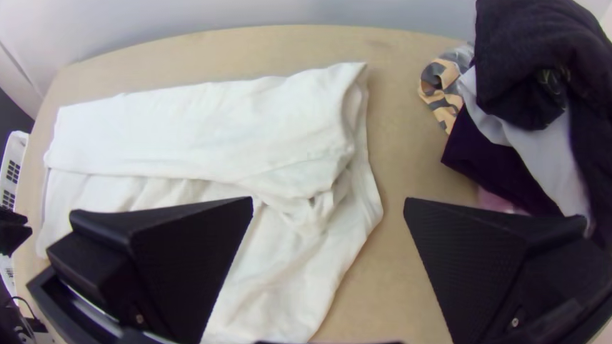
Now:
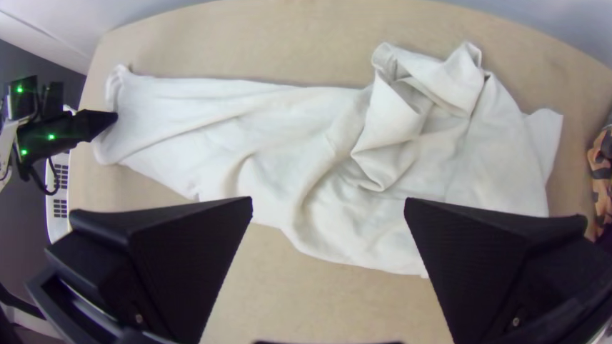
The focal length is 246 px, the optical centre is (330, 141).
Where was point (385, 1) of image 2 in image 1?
[244, 33]
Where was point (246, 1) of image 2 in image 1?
[162, 46]
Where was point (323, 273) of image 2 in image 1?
hidden
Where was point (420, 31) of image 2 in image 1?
[262, 46]
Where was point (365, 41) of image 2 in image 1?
[226, 58]
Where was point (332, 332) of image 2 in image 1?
hidden
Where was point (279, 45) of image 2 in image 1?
[177, 68]
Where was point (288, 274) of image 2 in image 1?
hidden
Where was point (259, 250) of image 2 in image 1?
[149, 201]
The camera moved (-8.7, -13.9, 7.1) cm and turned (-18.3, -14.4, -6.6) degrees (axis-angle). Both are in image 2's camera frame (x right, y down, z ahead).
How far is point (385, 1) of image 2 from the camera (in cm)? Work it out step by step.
Match in image 1: (244, 33)
Lens distortion: too large to triangulate
Estimated depth ≈ 22.4 cm
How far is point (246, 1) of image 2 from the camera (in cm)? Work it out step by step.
Match in image 1: (162, 46)
Lens distortion: too large to triangulate
Estimated depth ≈ 26.3 cm
